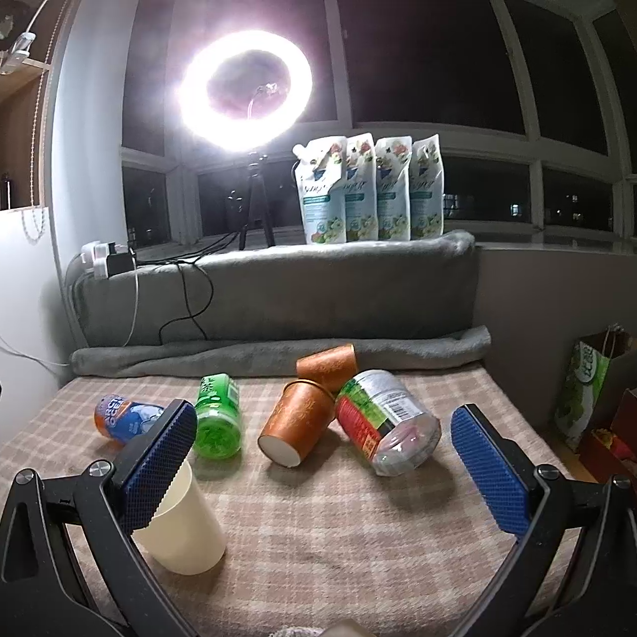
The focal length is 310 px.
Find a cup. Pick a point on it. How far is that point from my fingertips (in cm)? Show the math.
Where the fingertips would meet: at (323, 401), depth ≈ 12.9 cm
Cup: at (301, 415), depth ≈ 31.3 cm
Ahead = object depth − fingertip depth = 31.3 − 12.9 = 18.4 cm
Right of the fingertips ≈ -2.2 cm
Down from the fingertips ≈ 6.7 cm
Distance = √(ahead² + right² + down²) = √(18.4² + (-2.2)² + 6.7²) = 19.7 cm
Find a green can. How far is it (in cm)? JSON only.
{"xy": [218, 439], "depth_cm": 31.0}
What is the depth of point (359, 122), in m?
1.082
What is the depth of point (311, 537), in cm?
21.7
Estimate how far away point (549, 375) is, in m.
0.538
